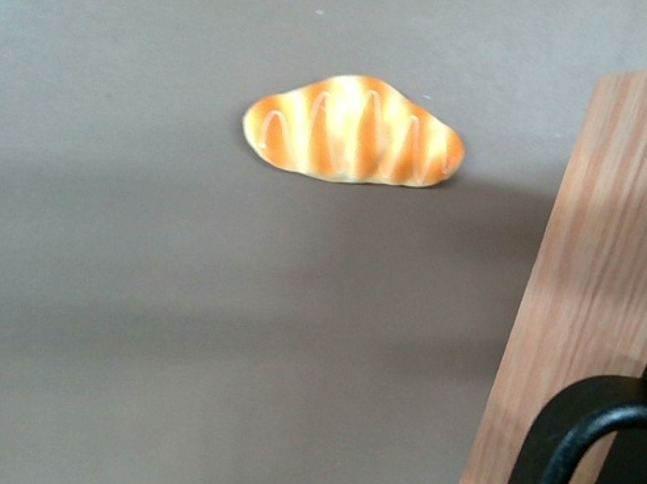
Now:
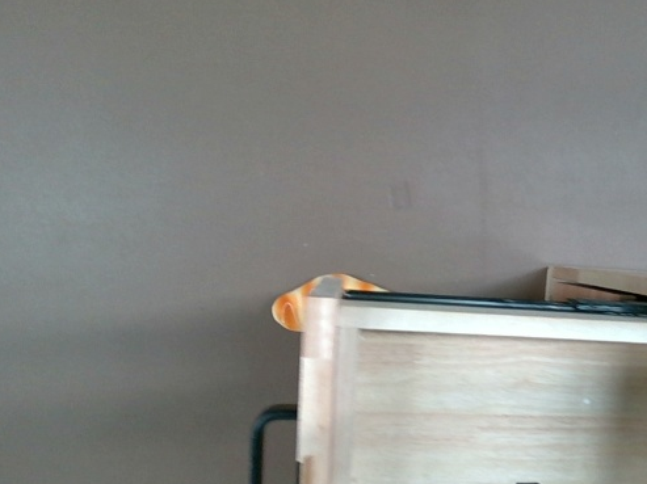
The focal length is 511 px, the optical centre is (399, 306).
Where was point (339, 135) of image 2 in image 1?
out of view
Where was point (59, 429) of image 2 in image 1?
out of view
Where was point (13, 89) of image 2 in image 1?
out of view
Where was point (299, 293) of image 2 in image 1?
[299, 97]
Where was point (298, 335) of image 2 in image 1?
[286, 174]
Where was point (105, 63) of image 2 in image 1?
out of view
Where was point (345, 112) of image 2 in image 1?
out of view
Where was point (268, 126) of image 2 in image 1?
out of view
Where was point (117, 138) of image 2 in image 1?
out of view
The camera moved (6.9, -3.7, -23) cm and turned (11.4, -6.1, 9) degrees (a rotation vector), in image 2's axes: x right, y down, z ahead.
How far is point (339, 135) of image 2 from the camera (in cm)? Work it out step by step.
In image 1: out of view, so can't triangulate
Estimated depth: about 55.8 cm
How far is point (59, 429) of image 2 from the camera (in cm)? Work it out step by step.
In image 1: out of view, so can't triangulate
Estimated depth: about 56.9 cm
